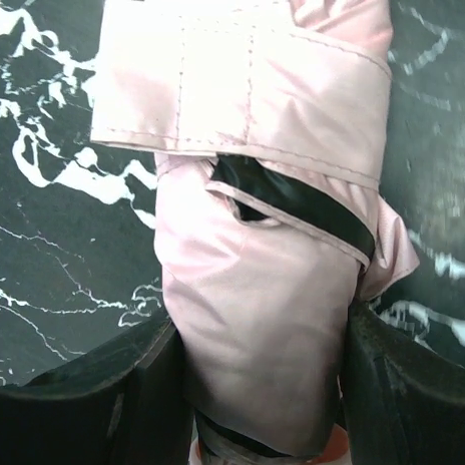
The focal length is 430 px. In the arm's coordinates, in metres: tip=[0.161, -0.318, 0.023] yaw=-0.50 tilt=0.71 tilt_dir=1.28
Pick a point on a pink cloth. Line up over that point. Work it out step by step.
Pink cloth: pixel (247, 77)
Going straight down, the gripper lands at: (268, 296)
Gap right in the picture ≈ 0.005 m, ignoring height (the point only appears left of the landing spot because of the viewpoint)
Gap up in the picture ≈ 0.062 m
Picture right, in the arm's axes = (cos(yaw), sin(yaw)) = (cos(-0.50), sin(-0.50)) = (0.878, -0.479)
Picture up, in the arm's axes = (-sin(yaw), cos(yaw)) = (0.479, 0.878)
Move = gap right · picture right + gap up · picture up = 0.005 · (0.878, -0.479) + 0.062 · (0.479, 0.878) = (0.034, 0.052) m
New position = tip + move = (0.161, -0.318) + (0.034, 0.052) = (0.195, -0.266) m
Length of the move = √(0.034² + 0.052²) = 0.062 m
Lined up before moving (within 0.02 m)? 0.062 ≥ 0.02, so no
